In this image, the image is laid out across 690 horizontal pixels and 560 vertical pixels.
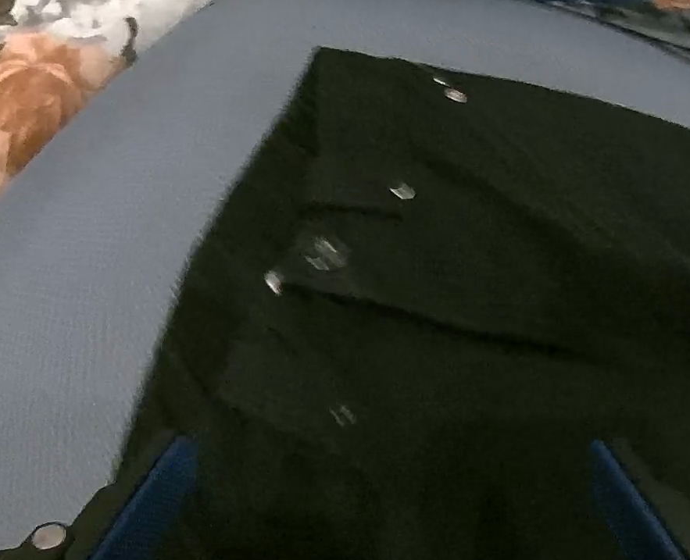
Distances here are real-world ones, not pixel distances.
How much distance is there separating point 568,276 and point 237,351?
5.79 inches

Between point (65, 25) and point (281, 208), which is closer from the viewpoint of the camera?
point (281, 208)

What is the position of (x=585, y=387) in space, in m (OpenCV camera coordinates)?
(0.096, 0.043, 0.173)

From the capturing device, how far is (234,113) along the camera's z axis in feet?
0.991

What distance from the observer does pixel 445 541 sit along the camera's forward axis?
0.493ft

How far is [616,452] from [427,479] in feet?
0.276

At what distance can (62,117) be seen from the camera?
0.318 m

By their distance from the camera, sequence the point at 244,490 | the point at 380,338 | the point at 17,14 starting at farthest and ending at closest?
the point at 17,14 > the point at 380,338 > the point at 244,490

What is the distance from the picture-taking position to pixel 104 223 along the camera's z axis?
257 mm

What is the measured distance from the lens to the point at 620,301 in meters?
0.188

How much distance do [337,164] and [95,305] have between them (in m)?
0.144

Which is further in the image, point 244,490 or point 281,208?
point 281,208

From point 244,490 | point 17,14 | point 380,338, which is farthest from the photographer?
point 17,14

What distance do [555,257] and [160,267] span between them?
194 millimetres

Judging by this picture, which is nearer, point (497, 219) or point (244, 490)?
point (244, 490)

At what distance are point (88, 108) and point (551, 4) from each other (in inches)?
16.44

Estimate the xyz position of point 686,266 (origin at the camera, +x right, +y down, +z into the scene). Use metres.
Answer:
(0.157, -0.007, 0.182)

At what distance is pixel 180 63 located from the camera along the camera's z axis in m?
0.350

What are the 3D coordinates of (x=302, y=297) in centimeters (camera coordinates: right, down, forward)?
(-1.8, 0.7, 20.7)

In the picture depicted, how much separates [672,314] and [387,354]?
0.130 m

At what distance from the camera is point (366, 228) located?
219 millimetres

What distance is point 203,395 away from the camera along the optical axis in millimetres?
185

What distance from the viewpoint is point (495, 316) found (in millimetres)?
192
